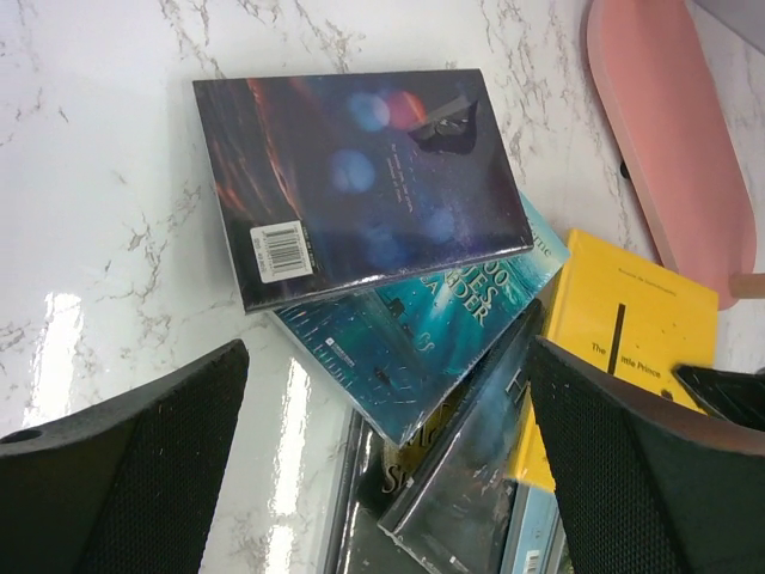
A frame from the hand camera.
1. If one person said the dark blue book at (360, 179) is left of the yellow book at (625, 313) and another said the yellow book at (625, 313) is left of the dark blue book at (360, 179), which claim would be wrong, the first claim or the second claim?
the second claim
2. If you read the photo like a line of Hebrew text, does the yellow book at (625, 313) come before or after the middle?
before
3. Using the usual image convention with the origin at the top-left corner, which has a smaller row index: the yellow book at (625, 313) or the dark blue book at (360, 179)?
the dark blue book
